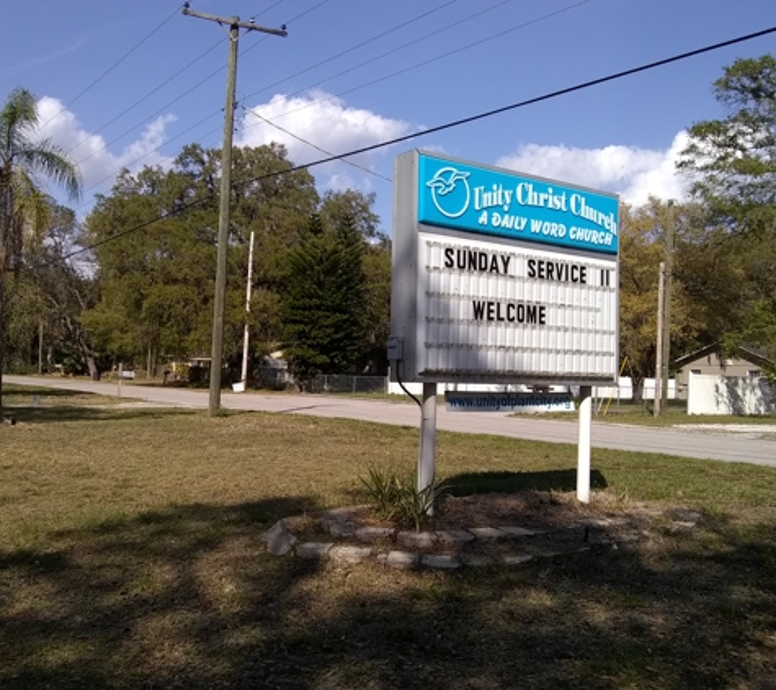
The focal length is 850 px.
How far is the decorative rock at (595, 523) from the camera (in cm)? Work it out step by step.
Opposite edges: (578, 522), (610, 523)
Actual size ≈ 29.3 cm
Size in the image = √((610 − 578)² + (523 − 522)²) = 32 px
Distance = focal length × actual size / size in the image = 850 × 29.3 / 32 = 778.3 cm
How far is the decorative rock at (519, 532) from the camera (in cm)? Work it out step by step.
Opposite edges: (501, 531), (544, 531)
Actual size ≈ 36.7 cm
Size in the image = 544 − 501 = 43 px
Distance = focal length × actual size / size in the image = 850 × 36.7 / 43 = 725.5 cm
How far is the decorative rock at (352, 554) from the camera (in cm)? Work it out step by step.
Opposite edges: (329, 552), (369, 555)
Actual size ≈ 31.2 cm
Size in the image = √((369 − 329)² + (555 − 552)²) = 40 px
Distance = focal length × actual size / size in the image = 850 × 31.2 / 40 = 663.0 cm
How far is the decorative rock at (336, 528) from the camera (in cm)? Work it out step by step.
Opposite edges: (321, 522), (356, 529)
Actual size ≈ 29.8 cm
Size in the image = √((356 − 321)² + (529 − 522)²) = 36 px
Distance = focal length × actual size / size in the image = 850 × 29.8 / 36 = 703.6 cm
